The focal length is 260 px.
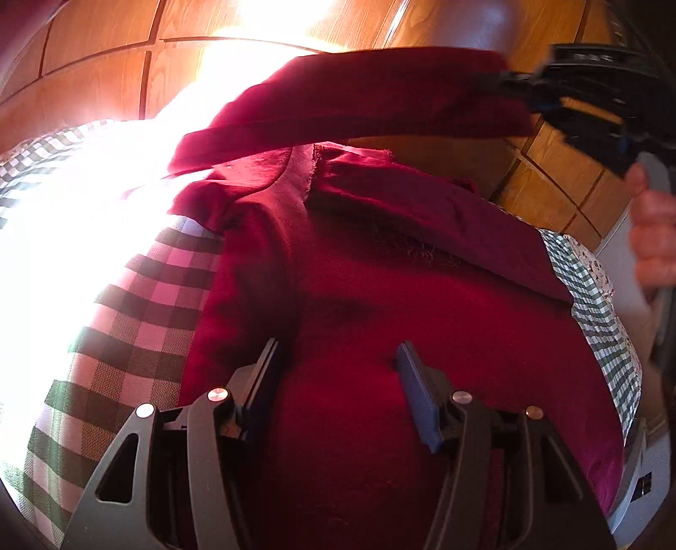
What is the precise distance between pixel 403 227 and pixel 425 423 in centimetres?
15.5

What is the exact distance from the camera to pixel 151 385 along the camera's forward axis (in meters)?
0.082

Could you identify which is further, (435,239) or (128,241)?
(435,239)

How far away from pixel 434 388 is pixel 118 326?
13.8 cm

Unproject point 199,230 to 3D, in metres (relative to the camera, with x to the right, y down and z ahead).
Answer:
(-0.086, -0.033, 0.147)

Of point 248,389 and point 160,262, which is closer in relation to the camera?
point 248,389

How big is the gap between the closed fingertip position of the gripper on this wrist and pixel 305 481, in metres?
0.069

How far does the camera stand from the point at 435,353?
126 millimetres

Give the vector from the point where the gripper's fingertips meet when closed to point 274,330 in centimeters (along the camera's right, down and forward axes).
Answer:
(-2.8, -1.3, -1.4)

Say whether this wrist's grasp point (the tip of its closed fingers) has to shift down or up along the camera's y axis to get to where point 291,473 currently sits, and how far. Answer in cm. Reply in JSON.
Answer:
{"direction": "down", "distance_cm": 3.1}

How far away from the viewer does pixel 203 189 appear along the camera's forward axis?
0.449ft

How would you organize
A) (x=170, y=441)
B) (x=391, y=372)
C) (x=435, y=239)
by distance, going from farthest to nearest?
(x=435, y=239)
(x=391, y=372)
(x=170, y=441)

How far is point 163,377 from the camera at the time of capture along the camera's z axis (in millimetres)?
87

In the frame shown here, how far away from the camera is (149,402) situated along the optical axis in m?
0.077

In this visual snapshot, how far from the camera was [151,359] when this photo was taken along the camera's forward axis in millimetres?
89

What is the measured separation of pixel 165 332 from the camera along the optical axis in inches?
3.94

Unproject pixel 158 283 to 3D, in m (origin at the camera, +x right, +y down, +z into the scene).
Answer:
(-0.092, 0.000, 0.114)

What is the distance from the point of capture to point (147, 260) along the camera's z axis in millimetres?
119

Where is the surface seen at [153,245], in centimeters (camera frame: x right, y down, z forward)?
(-10.8, -2.2, 12.6)

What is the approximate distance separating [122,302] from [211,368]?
0.200 ft

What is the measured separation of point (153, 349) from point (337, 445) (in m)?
0.087

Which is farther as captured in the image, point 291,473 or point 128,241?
point 128,241

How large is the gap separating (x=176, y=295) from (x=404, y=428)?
0.399ft

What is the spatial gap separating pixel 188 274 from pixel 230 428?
0.303 feet

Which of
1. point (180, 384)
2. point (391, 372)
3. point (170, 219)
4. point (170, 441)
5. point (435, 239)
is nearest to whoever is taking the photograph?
point (170, 441)

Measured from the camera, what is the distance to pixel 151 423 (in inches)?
2.08

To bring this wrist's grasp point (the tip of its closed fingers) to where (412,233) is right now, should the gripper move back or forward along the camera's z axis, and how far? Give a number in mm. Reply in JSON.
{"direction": "forward", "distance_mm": 68}
